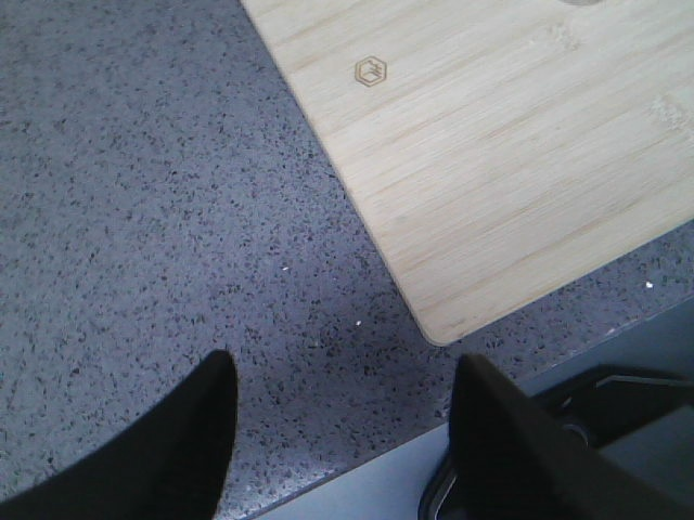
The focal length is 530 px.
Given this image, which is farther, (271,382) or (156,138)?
(156,138)

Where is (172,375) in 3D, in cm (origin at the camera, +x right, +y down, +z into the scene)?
(-8.4, 6.6, 25.9)

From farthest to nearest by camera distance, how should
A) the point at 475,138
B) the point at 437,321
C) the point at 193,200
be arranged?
the point at 193,200
the point at 475,138
the point at 437,321

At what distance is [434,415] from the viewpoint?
247mm

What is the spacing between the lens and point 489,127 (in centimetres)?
26.4

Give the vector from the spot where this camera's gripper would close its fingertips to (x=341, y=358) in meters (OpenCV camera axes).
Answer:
(-0.003, 0.024, 0.140)

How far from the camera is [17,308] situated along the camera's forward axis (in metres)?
0.273

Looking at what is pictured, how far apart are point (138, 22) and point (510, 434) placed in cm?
31.6

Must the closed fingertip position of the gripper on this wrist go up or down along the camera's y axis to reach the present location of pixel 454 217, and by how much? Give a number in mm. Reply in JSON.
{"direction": "up", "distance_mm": 43}

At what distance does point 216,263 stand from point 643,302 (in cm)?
20.7

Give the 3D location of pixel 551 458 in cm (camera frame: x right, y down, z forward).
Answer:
(2.9, 3.1, 7.6)

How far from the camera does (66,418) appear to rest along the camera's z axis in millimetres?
257

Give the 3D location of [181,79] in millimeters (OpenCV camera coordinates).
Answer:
(-94, -89, 303)

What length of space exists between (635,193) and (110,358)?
26.5cm

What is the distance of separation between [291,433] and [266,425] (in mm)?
12

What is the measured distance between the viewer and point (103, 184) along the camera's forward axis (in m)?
0.289

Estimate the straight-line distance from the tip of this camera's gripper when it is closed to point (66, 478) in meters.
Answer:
0.061

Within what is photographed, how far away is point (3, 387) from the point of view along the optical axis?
0.263 metres

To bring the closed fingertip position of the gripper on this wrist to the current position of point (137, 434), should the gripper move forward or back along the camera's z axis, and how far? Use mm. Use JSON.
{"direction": "back", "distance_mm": 38}

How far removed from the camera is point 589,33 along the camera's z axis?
276 mm

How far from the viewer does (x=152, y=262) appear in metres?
0.275

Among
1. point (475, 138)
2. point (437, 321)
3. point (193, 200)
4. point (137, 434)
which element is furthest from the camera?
point (193, 200)

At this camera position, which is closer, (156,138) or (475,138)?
(475,138)

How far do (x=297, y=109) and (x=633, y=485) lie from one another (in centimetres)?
25.4

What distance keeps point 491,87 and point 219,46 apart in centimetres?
15.4

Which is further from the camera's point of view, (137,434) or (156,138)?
(156,138)

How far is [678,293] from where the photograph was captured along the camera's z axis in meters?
0.254
